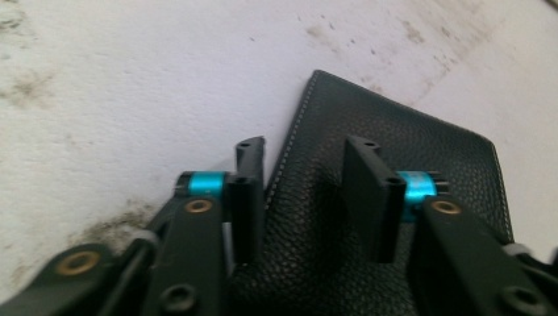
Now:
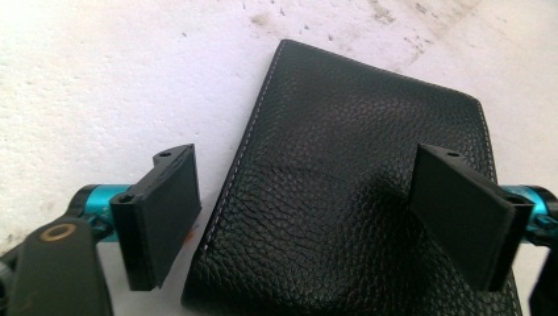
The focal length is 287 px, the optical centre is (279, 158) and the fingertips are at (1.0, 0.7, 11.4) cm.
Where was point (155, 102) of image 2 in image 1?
[234, 95]
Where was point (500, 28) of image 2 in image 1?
[511, 54]
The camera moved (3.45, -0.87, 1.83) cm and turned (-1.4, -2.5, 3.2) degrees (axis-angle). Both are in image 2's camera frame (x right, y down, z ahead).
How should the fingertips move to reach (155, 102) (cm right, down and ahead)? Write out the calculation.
Same point in image 1: (234, 95)
Lens distortion: small
Corrected for the turn = (234, 95) rotated by (1.4, 2.5, -3.2) degrees = (243, 90)
Disparity in x = 243 - 155 = 88 px
Pixels from centre = 243 - 279 = -36 px
Depth = (focal length · move right - pixels from centre · move ahead) / disparity = (287 · 3.45 - (-36) · 1.83) / 88 = (990.15 - (-65.88)) / 88 = 1056.03 / 88 = 12.0 cm
Right of the camera = (x - centre x) · depth / focal length = (155 - 279) · 12.0 / 287 = -5.2 cm
Down from the camera = (y - centre y) · depth / focal length = (102 - 158) · 12.0 / 287 = -2.3 cm
Offset = (right, down, depth) - fingertips = (-5.2, -2.3, 12.0) - (1.0, 0.7, 11.4) = (-6.2, -3.0, 0.6) cm
Between the fingers? no
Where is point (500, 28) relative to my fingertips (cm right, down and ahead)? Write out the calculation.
Same point in image 1: (511, 54)
Lens distortion: small
Corrected for the turn = (511, 54) rotated by (1.4, 2.5, -3.2) degrees = (528, 28)
Disparity in x = 528 - 500 = 28 px
Pixels from centre = 528 - 279 = 249 px
Depth = (focal length · move right - pixels from centre · move ahead) / disparity = (287 · 3.45 - 249 · 1.83) / 28 = (990.15 - 455.67) / 28 = 534.48 / 28 = 19.1 cm
Right of the camera ≈ 14.9 cm
Down from the camera ≈ -8.7 cm
Offset = (right, down, depth) - fingertips = (14.9, -8.7, 19.1) - (1.0, 0.7, 11.4) = (13.9, -9.4, 7.7) cm
Between the fingers? no
